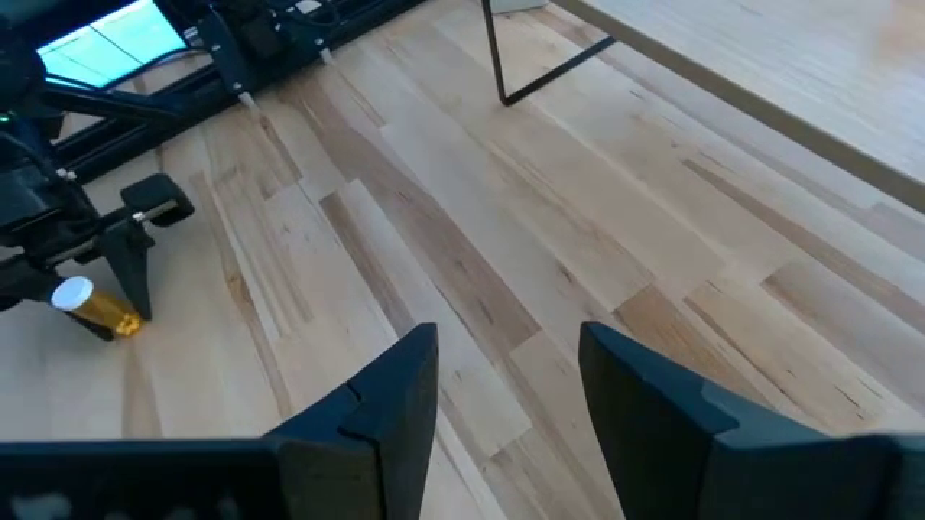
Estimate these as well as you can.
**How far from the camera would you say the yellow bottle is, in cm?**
34.9 cm

